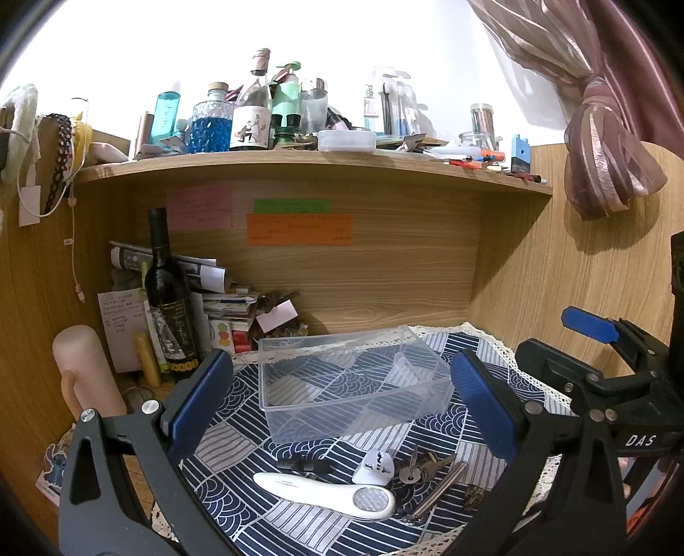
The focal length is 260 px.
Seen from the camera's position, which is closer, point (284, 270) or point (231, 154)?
point (231, 154)

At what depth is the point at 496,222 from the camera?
50.8cm

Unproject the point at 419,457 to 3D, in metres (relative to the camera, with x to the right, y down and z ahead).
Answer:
(0.093, 0.219, 0.251)

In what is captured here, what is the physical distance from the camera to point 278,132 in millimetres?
308

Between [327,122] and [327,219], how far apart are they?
192 millimetres

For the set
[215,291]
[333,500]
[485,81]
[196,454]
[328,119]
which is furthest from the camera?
[485,81]

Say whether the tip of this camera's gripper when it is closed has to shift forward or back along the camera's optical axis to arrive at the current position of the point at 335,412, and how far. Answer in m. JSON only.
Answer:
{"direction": "forward", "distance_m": 0.153}

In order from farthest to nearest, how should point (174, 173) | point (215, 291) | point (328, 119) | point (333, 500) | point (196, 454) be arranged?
point (215, 291), point (328, 119), point (174, 173), point (196, 454), point (333, 500)

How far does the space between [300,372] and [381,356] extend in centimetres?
15.9

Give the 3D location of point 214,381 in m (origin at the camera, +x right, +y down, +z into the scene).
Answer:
(-0.048, 0.040, 0.085)

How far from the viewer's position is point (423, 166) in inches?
11.57

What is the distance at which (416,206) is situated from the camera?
531 mm

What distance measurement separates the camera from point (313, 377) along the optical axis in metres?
0.422

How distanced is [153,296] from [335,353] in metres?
0.332

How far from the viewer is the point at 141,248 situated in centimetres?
33.0

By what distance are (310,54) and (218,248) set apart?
46.6 cm

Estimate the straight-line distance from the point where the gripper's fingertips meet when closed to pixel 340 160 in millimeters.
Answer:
220

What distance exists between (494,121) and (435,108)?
160mm

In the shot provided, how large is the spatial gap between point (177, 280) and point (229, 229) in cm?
18.4

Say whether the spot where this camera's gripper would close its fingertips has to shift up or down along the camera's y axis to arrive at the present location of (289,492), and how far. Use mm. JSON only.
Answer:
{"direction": "down", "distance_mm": 185}

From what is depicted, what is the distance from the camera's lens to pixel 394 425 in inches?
12.55

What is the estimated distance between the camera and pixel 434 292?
59.7cm

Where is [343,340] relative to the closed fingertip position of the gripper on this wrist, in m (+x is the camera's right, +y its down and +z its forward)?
(0.002, 0.079, 0.325)

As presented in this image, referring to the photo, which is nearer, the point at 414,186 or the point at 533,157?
the point at 533,157

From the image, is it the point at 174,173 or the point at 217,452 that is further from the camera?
the point at 174,173

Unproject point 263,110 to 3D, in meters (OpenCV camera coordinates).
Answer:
(-0.099, -0.209, 0.275)

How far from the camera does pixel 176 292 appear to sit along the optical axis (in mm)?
315
